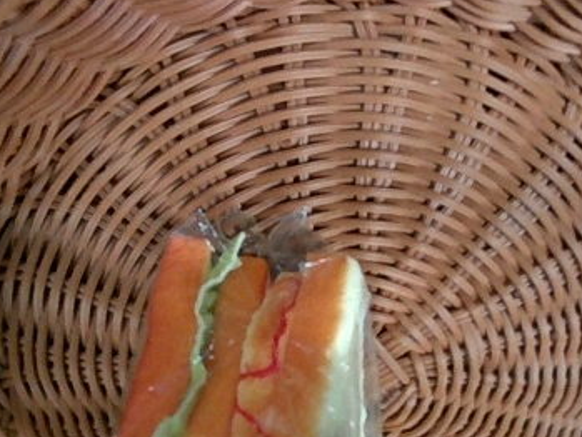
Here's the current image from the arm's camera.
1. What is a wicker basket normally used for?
Holding or carrying things.
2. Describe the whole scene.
A brown wicker weave fills the view, with its strands fanning out from a point at the lower right. Near the bottom is a clear-wrapped item that looks like a sandwich, with orange-brown layers, a wavy green layer and a thin red line.
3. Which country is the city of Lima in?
Lima is in Peru.
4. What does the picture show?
A sandwich-like item in clear plastic wrap lies on a brown woven wicker surface.
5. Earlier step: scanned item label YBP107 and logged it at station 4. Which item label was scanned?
The scanned item label was YBP107.
6. Tell me which of the point at (434, 351) and the sandwich at (245, 431) is more distant from the lens.
point at (434, 351)
